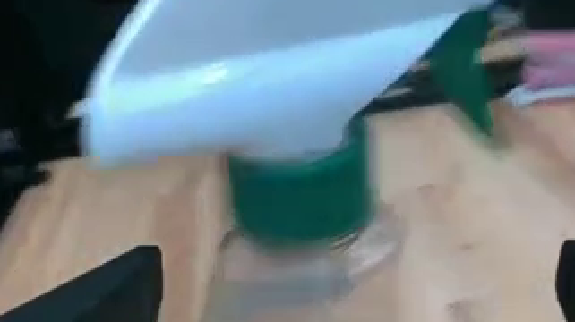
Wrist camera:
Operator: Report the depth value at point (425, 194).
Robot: 0.53 m
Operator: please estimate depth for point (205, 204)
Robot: 0.56 m
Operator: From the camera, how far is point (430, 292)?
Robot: 0.42 m
